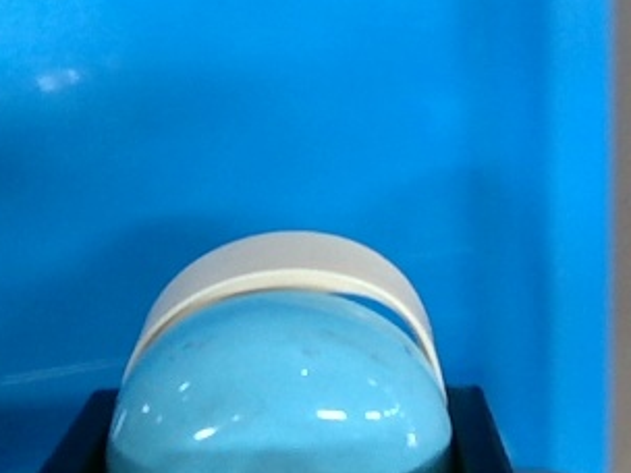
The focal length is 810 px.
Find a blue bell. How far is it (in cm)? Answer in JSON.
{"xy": [279, 457], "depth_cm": 11.4}
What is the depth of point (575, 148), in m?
0.180
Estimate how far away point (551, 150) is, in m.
0.180
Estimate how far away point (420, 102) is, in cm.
20.4
